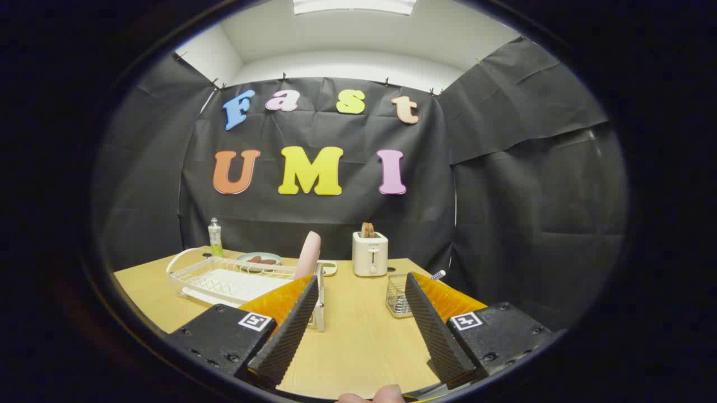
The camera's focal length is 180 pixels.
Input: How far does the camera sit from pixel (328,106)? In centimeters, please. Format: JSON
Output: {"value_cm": 100.1}
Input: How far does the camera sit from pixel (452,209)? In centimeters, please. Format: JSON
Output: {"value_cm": 108.2}
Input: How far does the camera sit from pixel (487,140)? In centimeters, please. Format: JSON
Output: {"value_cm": 75.4}
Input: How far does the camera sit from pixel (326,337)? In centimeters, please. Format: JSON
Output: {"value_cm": 23.2}
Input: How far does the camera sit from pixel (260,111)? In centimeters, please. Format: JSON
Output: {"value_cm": 89.3}
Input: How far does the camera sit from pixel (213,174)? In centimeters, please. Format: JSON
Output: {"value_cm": 80.9}
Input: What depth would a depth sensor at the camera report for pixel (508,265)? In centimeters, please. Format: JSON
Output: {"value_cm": 60.4}
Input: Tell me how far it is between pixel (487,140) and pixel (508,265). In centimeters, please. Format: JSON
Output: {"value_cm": 76.0}
